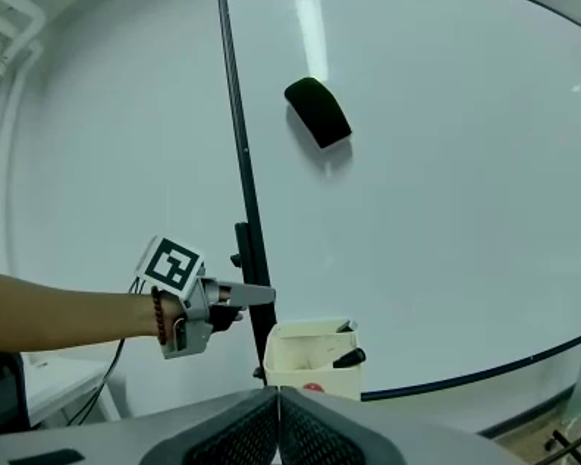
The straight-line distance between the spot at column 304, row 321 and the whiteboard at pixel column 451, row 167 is 0.33 meters.
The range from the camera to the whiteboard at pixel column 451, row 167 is 0.31 meters.
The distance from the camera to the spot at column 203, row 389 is 0.36 meters.
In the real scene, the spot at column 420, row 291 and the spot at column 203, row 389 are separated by 0.44 meters, point to point.
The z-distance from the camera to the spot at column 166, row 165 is 0.39 meters.
